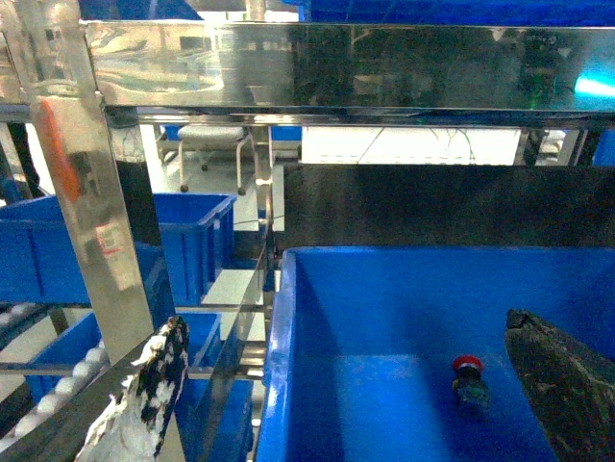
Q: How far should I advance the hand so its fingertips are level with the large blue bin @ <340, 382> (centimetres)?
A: 26.4
